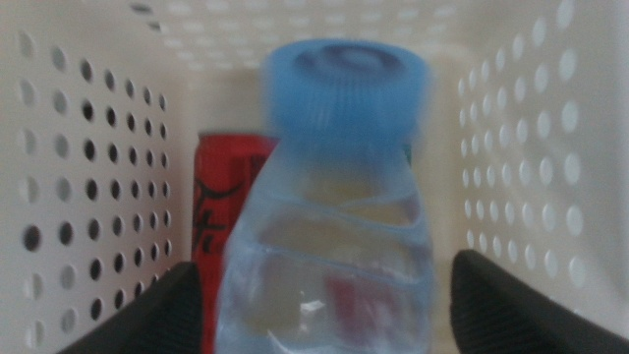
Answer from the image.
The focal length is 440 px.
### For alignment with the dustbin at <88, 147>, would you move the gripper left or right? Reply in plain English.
Compared with the jaws, the dustbin at <88, 147> is off to the left.

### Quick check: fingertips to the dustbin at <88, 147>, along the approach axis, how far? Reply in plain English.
The remaining forward travel before the fingers are even with the dustbin at <88, 147> is 0.067 metres.

